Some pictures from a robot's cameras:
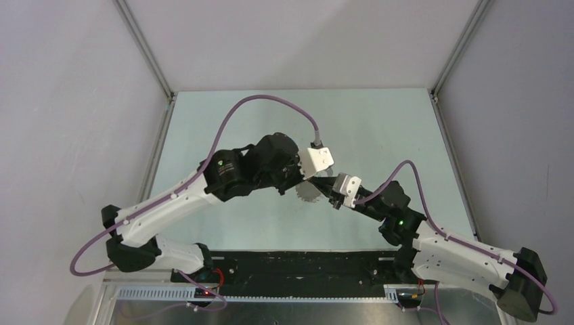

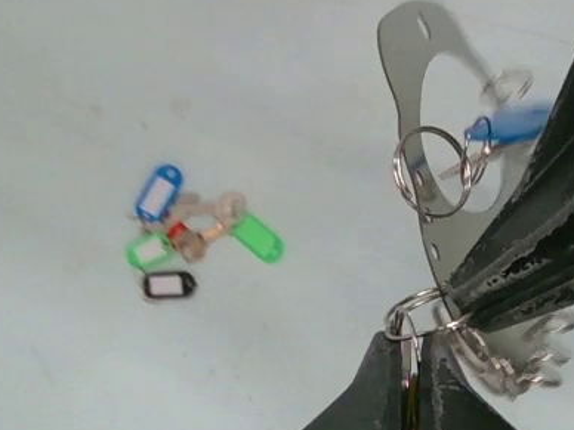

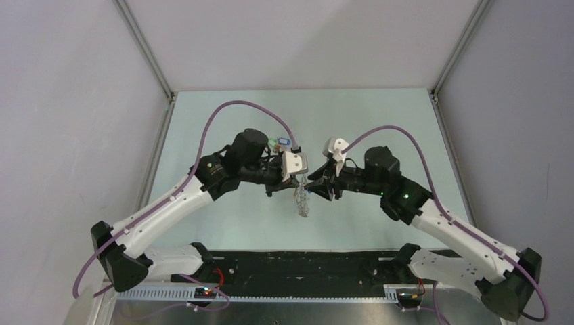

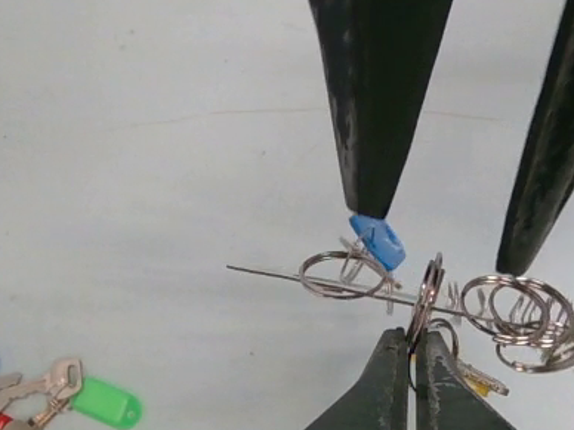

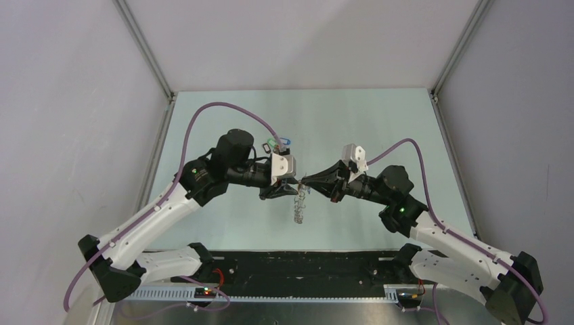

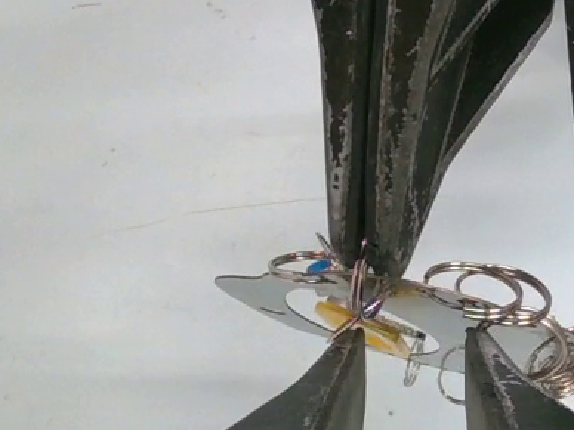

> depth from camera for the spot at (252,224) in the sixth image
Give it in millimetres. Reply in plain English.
The camera is 472 millimeters from the spot at (252,224) in the sixth image.
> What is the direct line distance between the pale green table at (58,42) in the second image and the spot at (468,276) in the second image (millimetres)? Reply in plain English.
approx 540 millimeters
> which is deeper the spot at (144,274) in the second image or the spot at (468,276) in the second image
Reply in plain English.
The spot at (144,274) in the second image is the more distant one.
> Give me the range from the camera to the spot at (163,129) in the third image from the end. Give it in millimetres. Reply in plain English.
The camera is 448 millimeters from the spot at (163,129) in the third image from the end.
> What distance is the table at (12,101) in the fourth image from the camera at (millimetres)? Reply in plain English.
It's roughly 486 millimeters from the lens.
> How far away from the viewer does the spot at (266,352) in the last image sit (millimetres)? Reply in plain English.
The camera is 436 millimeters from the spot at (266,352) in the last image.
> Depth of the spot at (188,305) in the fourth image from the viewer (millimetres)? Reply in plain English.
Roughly 417 millimeters from the viewpoint.
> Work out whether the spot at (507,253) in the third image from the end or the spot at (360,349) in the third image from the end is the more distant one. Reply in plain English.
the spot at (360,349) in the third image from the end
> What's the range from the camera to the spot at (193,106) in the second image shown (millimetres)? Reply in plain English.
Somewhere near 526 millimeters.
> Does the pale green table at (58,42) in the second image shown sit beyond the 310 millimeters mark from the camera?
Yes
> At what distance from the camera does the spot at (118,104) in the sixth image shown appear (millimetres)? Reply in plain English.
541 millimeters from the camera.
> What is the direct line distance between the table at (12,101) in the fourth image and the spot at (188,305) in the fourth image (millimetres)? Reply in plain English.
I get 193 millimeters.
